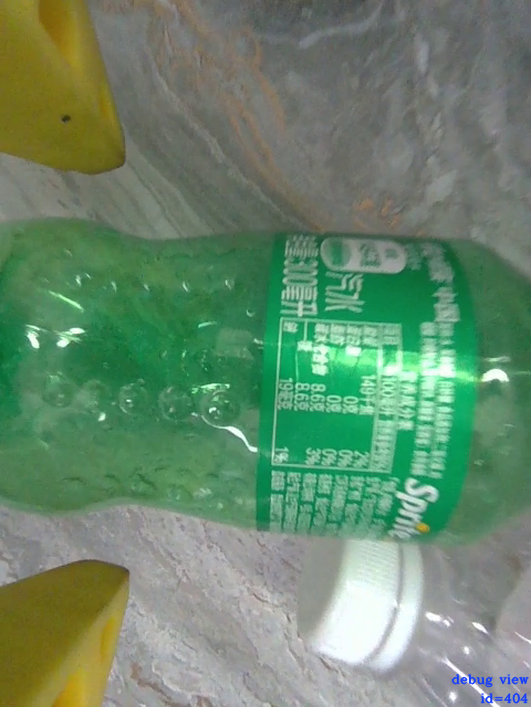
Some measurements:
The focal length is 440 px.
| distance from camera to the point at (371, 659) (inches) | 3.6 |
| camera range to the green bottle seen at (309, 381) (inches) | 2.5 |
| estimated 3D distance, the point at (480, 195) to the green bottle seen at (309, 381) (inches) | 3.3 |
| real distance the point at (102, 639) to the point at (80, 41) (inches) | 4.0 |
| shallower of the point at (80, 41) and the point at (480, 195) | point at (80, 41) |
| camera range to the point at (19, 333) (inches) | 2.7 |
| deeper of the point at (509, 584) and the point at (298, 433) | point at (509, 584) |
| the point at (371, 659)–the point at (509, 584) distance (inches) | 2.9 |
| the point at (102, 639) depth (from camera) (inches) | 3.0 |
